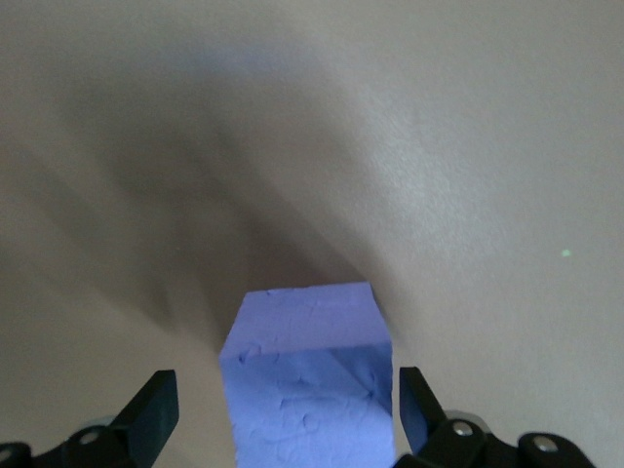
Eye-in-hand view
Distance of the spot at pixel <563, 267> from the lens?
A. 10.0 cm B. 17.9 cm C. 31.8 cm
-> B
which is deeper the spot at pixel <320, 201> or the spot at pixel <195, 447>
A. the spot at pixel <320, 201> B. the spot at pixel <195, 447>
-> B
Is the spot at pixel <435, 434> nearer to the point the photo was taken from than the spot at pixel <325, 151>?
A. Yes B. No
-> A
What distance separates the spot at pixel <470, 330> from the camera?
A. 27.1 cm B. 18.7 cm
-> B
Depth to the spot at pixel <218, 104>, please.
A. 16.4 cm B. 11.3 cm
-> A
